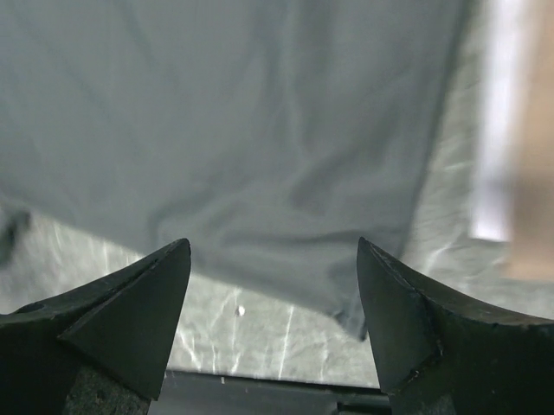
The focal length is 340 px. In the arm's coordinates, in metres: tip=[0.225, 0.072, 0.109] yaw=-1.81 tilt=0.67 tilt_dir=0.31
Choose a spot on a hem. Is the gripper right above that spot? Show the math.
Hem: pixel (286, 277)
Where the gripper would land: (334, 189)
Error right in the picture ≈ -0.037 m
Error up in the picture ≈ -0.078 m
Picture right, in the arm's axes = (cos(yaw), sin(yaw)) = (cos(-1.81), sin(-1.81)) = (-0.237, -0.972)
Picture up, in the arm's axes = (-sin(yaw), cos(yaw)) = (0.972, -0.237)
Move = error right * picture right + error up * picture up = -0.037 * (-0.237, -0.972) + (-0.078) * (0.972, -0.237) = (-0.067, 0.054) m
Goal = tip + move = (0.225, 0.072) + (-0.067, 0.054) = (0.158, 0.126) m
Length of the move = sqrt((-0.067)^2 + 0.054^2) = 0.086 m
Lined up (within 0.02 m)? 0.086 >= 0.02, so no
